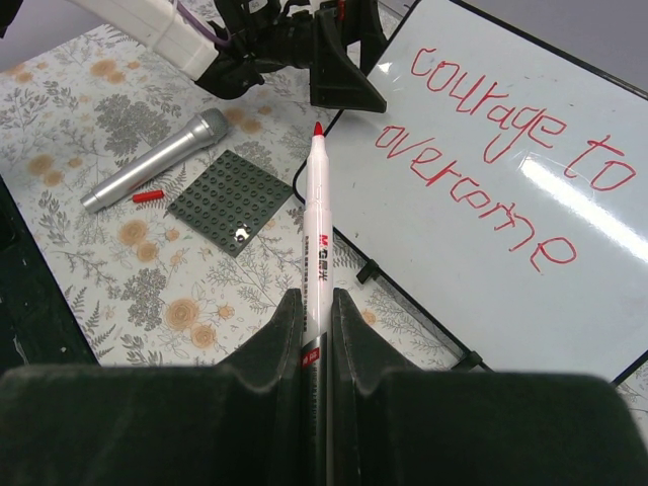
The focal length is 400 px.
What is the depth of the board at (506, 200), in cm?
40.7
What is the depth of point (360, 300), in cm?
49.0
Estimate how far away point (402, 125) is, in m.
0.473
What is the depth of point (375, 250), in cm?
48.1
